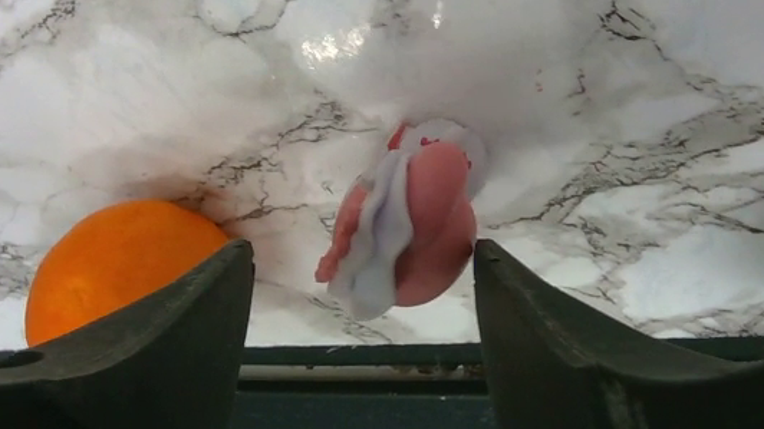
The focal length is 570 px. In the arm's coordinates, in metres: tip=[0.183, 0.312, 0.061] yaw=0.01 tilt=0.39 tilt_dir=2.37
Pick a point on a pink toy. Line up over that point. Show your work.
Pink toy: at (402, 241)
Spot straight below the gripper: (362, 255)
Error right in the image ~ 0.011 m
Error up in the image ~ 0.008 m
Image right, in the arm's axes = (cos(yaw), sin(yaw)) = (cos(0.01), sin(0.01)) = (1.000, 0.010)
Image up, in the arm's axes = (-sin(yaw), cos(yaw)) = (-0.010, 1.000)
Move = error right * image right + error up * image up = 0.011 * (1.000, 0.010) + 0.008 * (-0.010, 1.000) = (0.011, 0.008) m
Goal = tip + move = (0.183, 0.312) + (0.011, 0.008) = (0.194, 0.320) m
Distance to move = sqrt(0.011**2 + 0.008**2) = 0.014 m
Lined up before moving (within 0.02 m)? 0.014 < 0.02, so yes
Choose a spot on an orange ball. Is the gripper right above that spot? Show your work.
Orange ball: at (131, 248)
Spot straight below the gripper: (362, 255)
Error right in the image ~ -0.082 m
Error up in the image ~ -0.020 m
Image right, in the arm's axes = (cos(yaw), sin(yaw)) = (cos(0.01), sin(0.01)) = (1.000, 0.010)
Image up, in the arm's axes = (-sin(yaw), cos(yaw)) = (-0.010, 1.000)
Move = error right * image right + error up * image up = -0.082 * (1.000, 0.010) + (-0.020) * (-0.010, 1.000) = (-0.082, -0.021) m
Goal = tip + move = (0.183, 0.312) + (-0.082, -0.021) = (0.101, 0.291) m
Distance to move = sqrt((-0.082)**2 + (-0.021)**2) = 0.085 m
Lined up (within 0.02 m)? 0.085 >= 0.02, so no
